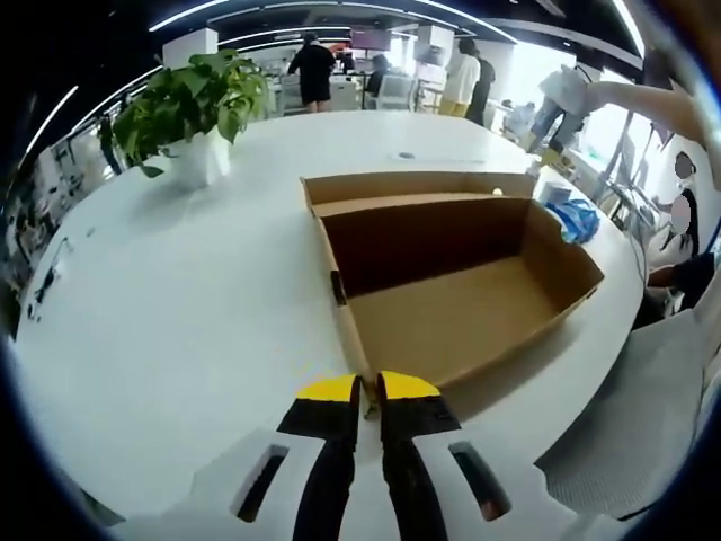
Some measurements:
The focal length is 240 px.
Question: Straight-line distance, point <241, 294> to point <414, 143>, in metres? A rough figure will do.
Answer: 0.60 m

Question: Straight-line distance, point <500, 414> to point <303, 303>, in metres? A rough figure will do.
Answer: 0.23 m

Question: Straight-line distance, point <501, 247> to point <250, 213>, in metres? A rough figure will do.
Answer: 0.39 m

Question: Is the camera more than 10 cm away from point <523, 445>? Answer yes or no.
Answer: yes

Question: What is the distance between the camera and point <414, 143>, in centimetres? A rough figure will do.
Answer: 61 cm

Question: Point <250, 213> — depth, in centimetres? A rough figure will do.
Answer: 34 cm

